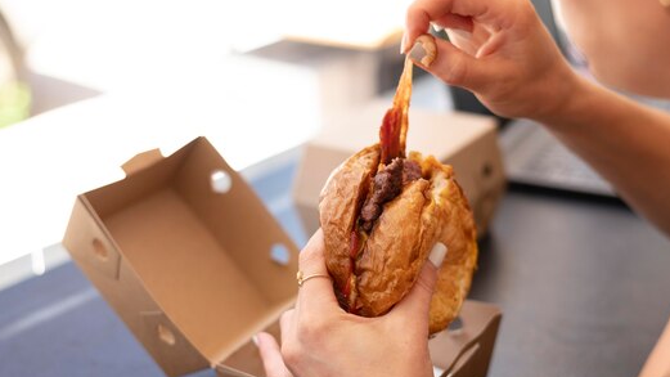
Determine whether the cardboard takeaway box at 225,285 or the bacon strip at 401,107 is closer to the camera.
The bacon strip is the nearer one.
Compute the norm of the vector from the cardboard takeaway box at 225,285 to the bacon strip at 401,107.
They're about 17.8 cm apart.
